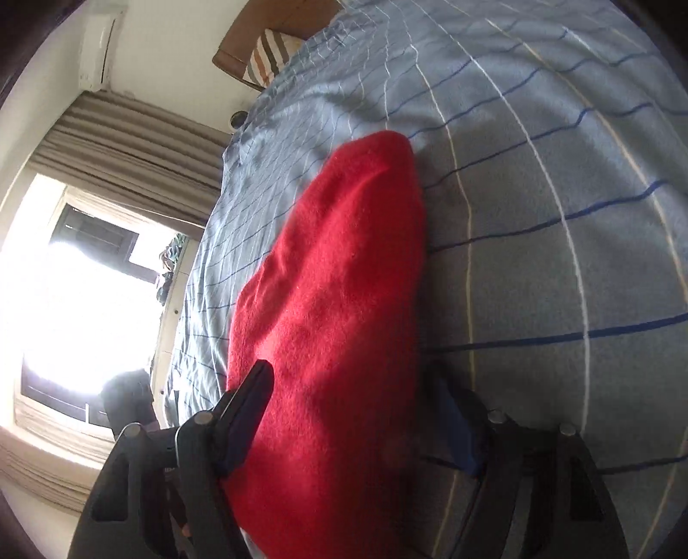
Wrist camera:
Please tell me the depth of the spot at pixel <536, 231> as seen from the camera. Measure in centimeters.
8.5 cm

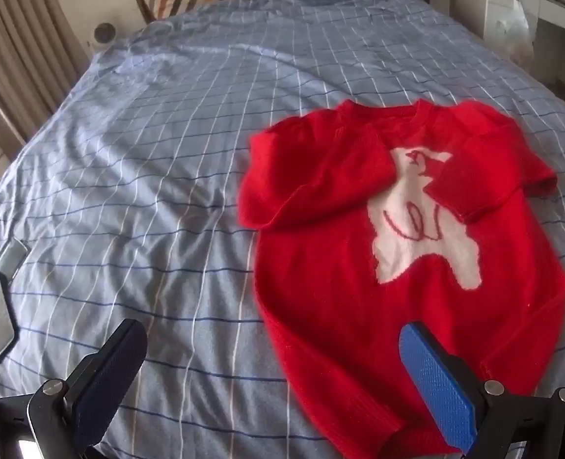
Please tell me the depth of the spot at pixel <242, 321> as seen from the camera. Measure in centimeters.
26.1 cm

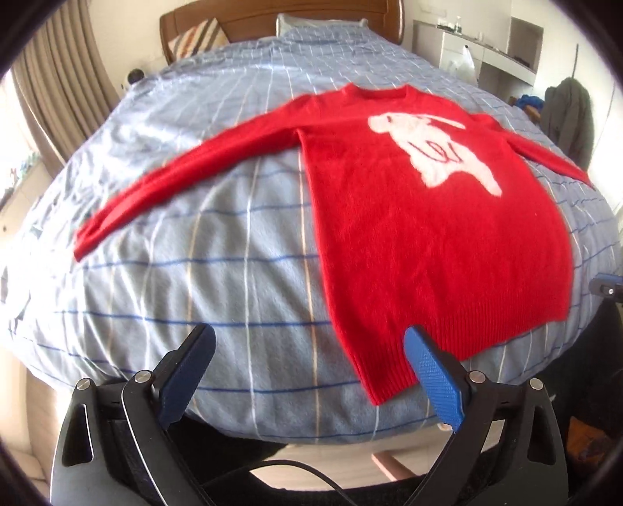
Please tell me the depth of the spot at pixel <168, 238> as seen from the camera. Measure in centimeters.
19.7 cm

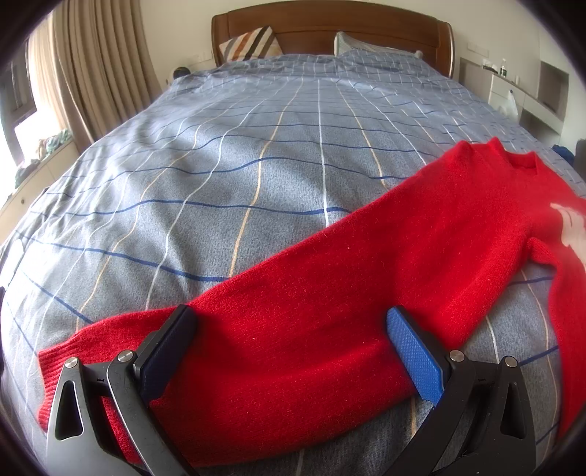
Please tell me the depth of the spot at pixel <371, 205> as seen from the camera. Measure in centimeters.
12.8 cm

